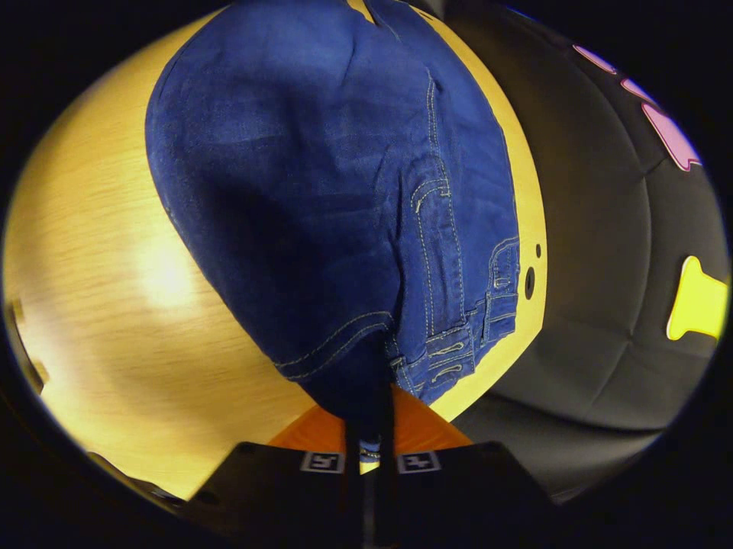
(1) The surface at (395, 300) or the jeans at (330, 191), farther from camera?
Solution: The surface at (395, 300).
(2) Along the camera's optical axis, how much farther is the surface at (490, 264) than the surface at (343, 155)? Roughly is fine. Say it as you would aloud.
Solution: Nine centimetres.
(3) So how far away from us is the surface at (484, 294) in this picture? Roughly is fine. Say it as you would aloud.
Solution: Twenty centimetres.
